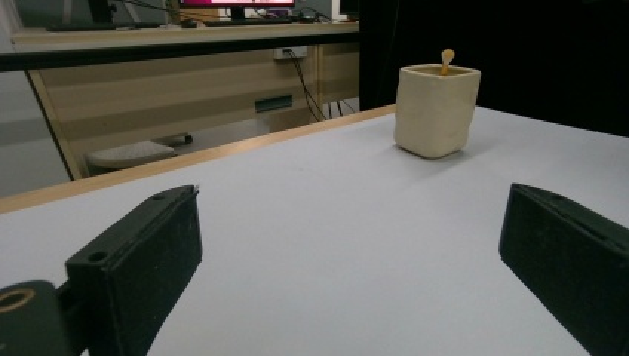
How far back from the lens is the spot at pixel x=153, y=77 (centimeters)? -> ~126.8 centimeters
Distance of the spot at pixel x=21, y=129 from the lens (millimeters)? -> ~1079 millimeters
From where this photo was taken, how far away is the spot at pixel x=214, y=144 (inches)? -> ~82.6 inches
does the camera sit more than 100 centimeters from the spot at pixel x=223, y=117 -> yes
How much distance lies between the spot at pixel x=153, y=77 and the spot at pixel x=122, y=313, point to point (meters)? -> ~1.416 meters
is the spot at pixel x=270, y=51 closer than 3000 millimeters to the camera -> yes
